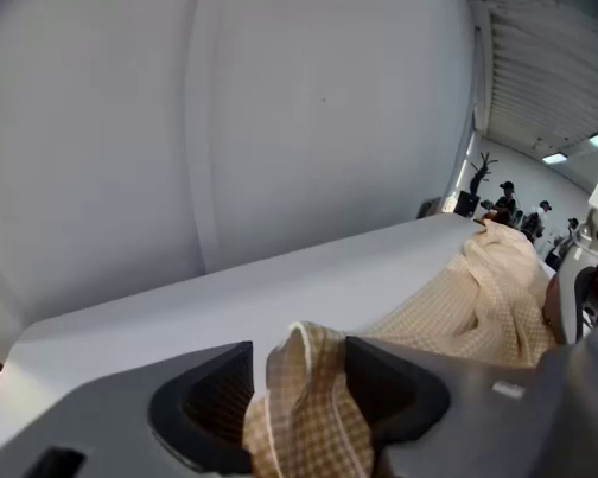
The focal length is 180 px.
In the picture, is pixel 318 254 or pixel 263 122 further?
pixel 318 254

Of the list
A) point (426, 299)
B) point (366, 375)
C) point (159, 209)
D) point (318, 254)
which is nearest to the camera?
point (366, 375)

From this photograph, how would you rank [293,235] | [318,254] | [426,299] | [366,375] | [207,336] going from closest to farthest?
1. [366,375]
2. [207,336]
3. [426,299]
4. [318,254]
5. [293,235]

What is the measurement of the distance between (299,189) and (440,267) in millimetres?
268

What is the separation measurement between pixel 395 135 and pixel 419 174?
1.115ft

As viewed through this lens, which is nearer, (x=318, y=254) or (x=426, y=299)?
(x=426, y=299)

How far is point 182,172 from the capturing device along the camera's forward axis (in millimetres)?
164

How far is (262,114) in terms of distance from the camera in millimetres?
194

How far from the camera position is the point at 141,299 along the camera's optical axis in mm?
143

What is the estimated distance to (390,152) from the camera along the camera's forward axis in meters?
0.421

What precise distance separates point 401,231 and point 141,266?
46.5cm

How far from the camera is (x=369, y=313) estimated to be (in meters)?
0.163

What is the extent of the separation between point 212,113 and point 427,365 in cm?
24.8

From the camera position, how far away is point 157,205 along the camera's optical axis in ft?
0.520

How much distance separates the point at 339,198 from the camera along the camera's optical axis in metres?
0.359

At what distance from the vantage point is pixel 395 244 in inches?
12.18

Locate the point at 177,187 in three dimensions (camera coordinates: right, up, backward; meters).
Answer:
(-0.128, 0.057, -0.167)

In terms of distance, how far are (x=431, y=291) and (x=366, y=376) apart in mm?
198

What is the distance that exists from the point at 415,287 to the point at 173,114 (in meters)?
0.337

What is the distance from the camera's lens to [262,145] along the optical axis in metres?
0.212

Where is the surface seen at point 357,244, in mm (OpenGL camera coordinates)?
(99, -9, -293)

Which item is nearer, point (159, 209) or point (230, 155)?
point (159, 209)

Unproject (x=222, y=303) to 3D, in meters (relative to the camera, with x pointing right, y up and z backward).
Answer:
(-0.075, -0.062, -0.158)
